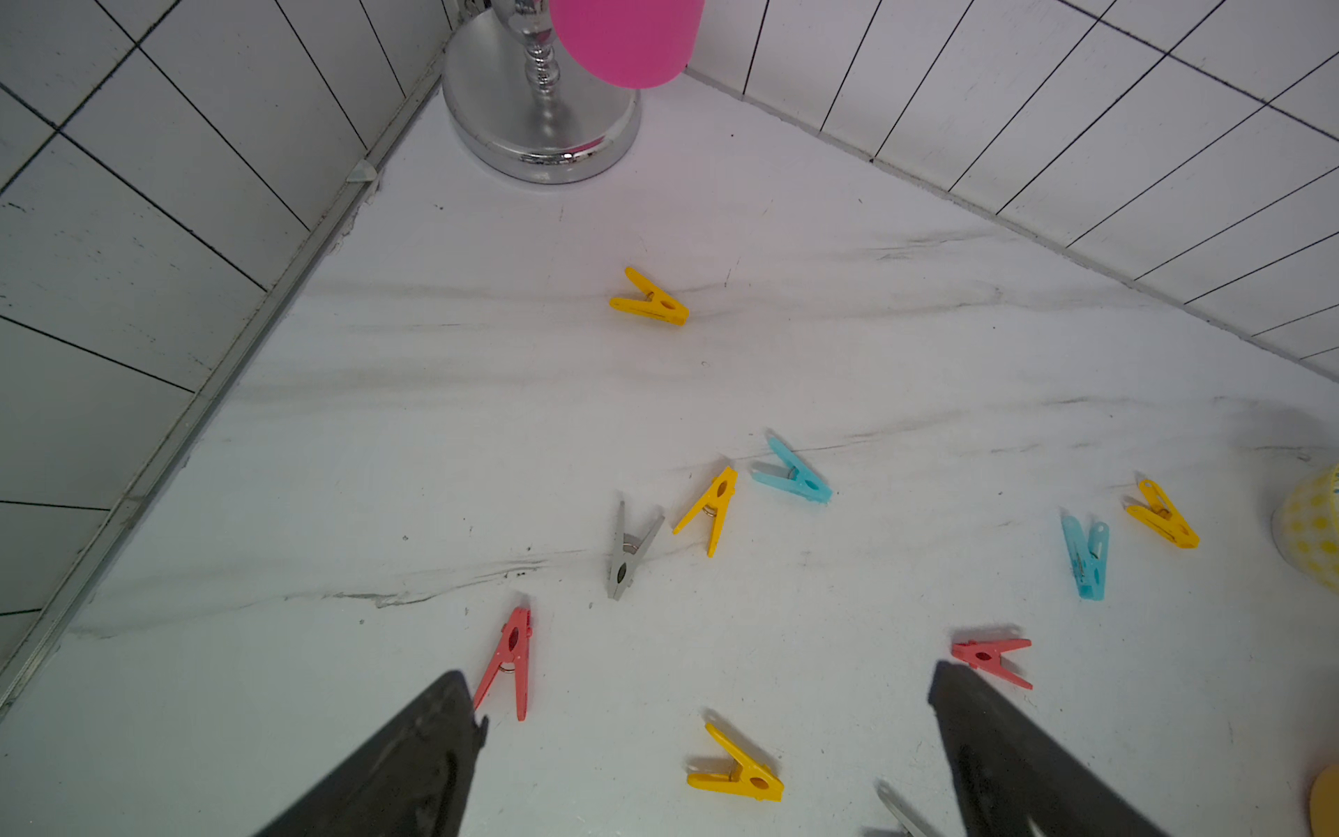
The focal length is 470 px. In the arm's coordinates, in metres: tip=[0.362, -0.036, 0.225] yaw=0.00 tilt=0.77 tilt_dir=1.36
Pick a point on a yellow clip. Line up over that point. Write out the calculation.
Yellow clip: at (662, 306)
Going straight down, the gripper lands at: (622, 602)
Gap right in the image ≈ 0.022 m
Gap up in the image ≈ 0.190 m
Image right, in the arm's axes = (cos(yaw), sin(yaw)) = (cos(0.00), sin(0.00)) = (1.000, 0.000)
Image up, in the arm's axes = (-sin(yaw), cos(yaw)) = (0.000, 1.000)
Move = gap right × image right + gap up × image up = 0.022 × (1.000, 0.000) + 0.190 × (0.000, 1.000) = (0.022, 0.190) m
Goal = tip + move = (0.362, -0.036) + (0.022, 0.190) = (0.384, 0.154) m
Distance to move = √(0.022² + 0.190²) = 0.191 m
Already lined up (within 0.02 m)? 0.191 ≥ 0.02, so no
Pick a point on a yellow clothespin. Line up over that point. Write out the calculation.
Yellow clothespin: at (713, 503)
Going straight down, the gripper lands at: (622, 602)
Gap right in the image ≈ 0.058 m
Gap up in the image ≈ 0.058 m
Image right, in the arm's axes = (cos(yaw), sin(yaw)) = (cos(0.00), sin(0.00)) = (1.000, 0.000)
Image up, in the arm's axes = (-sin(yaw), cos(yaw)) = (0.000, 1.000)
Move = gap right × image right + gap up × image up = 0.058 × (1.000, 0.000) + 0.058 × (0.000, 1.000) = (0.058, 0.058) m
Goal = tip + move = (0.362, -0.036) + (0.058, 0.058) = (0.420, 0.022) m
Distance to move = √(0.058² + 0.058²) = 0.082 m
Already lined up (within 0.02 m)? 0.082 ≥ 0.02, so no
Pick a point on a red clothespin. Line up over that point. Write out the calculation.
Red clothespin: at (513, 646)
Going straight down, the gripper lands at: (622, 602)
Gap right in the image ≈ -0.063 m
Gap up in the image ≈ -0.022 m
Image right, in the arm's axes = (cos(yaw), sin(yaw)) = (cos(0.00), sin(0.00)) = (1.000, 0.000)
Image up, in the arm's axes = (-sin(yaw), cos(yaw)) = (0.000, 1.000)
Move = gap right × image right + gap up × image up = -0.063 × (1.000, 0.000) + (-0.022) × (0.000, 1.000) = (-0.063, -0.022) m
Goal = tip + move = (0.362, -0.036) + (-0.063, -0.022) = (0.299, -0.058) m
Distance to move = √((-0.063)² + (-0.022)²) = 0.067 m
Already lined up (within 0.02 m)? 0.067 ≥ 0.02, so no
